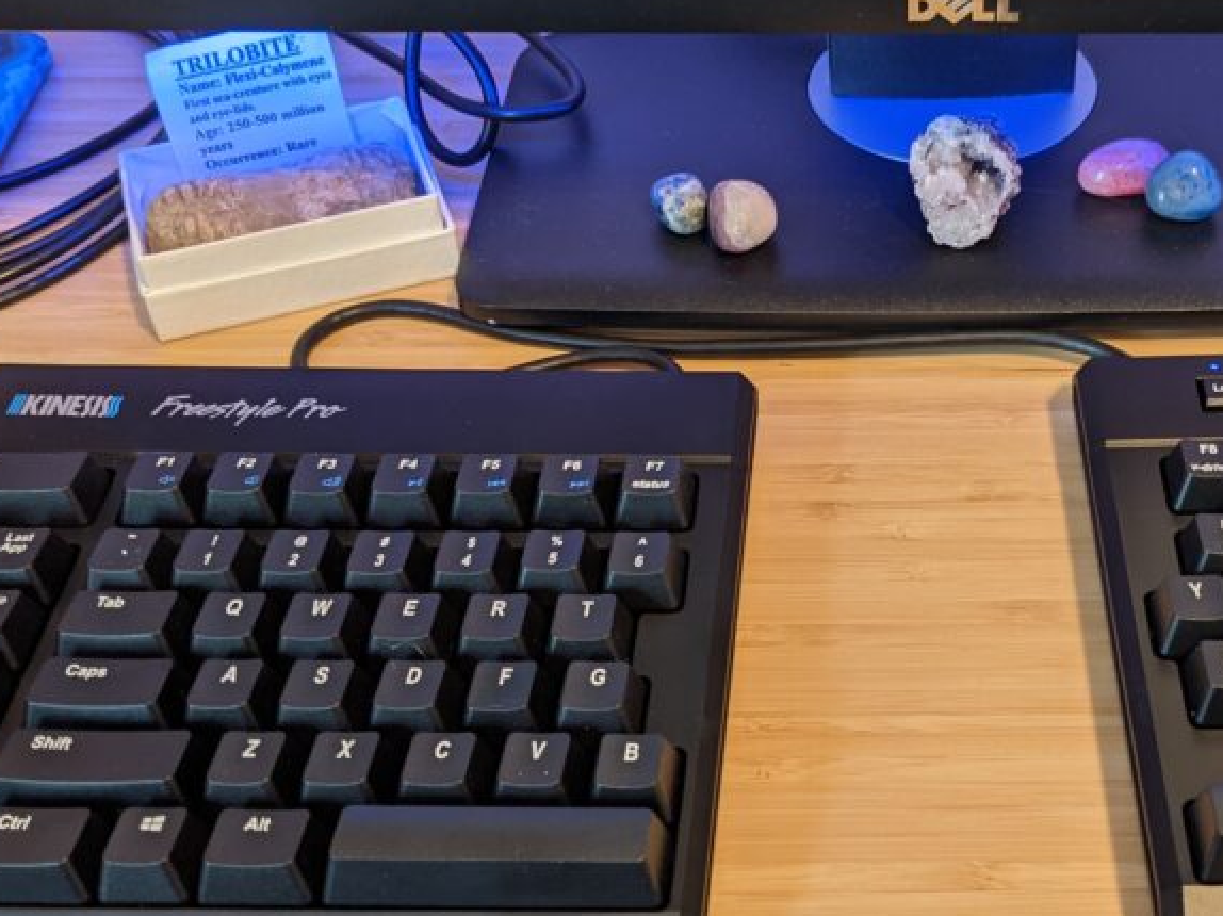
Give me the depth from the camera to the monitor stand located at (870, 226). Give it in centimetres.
61 centimeters
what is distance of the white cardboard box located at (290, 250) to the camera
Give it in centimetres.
60 centimeters
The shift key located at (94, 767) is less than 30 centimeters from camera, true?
Nope
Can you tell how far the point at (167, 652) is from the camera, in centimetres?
49 centimeters
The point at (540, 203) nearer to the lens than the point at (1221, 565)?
Nope
